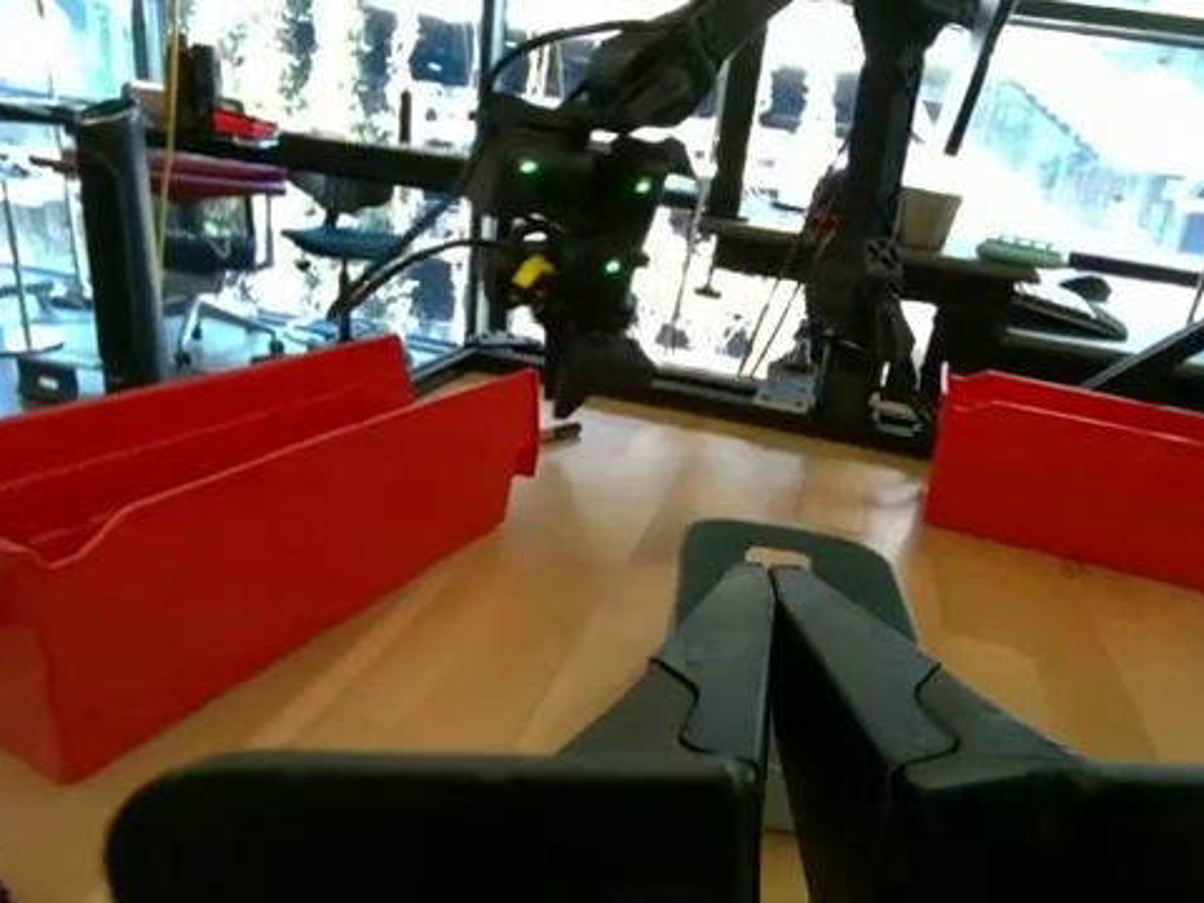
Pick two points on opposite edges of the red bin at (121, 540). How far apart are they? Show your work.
True size ≈ 14.0 cm
Edge pixels: (145, 389), (297, 643)
Size in pixels = √((297 − 145)² + (643 − 389)²) = 296 px
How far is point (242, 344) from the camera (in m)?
3.458
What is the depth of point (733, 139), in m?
1.127
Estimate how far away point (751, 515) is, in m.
0.604
